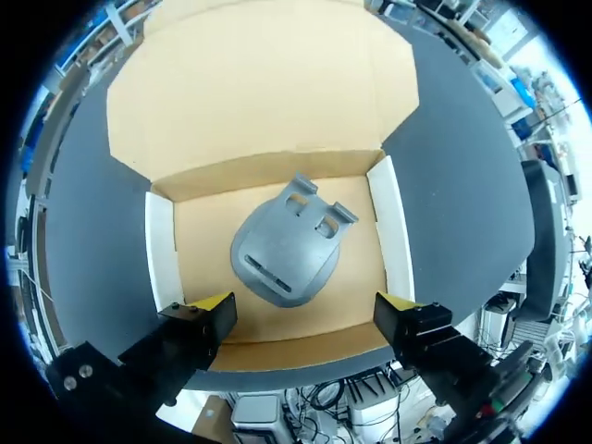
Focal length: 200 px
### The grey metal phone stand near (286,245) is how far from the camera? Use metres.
0.149

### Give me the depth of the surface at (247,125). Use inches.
4.6

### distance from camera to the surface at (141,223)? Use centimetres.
15.4

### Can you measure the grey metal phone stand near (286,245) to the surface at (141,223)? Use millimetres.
161

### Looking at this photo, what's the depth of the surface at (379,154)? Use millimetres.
149

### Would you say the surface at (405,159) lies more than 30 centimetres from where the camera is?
No.

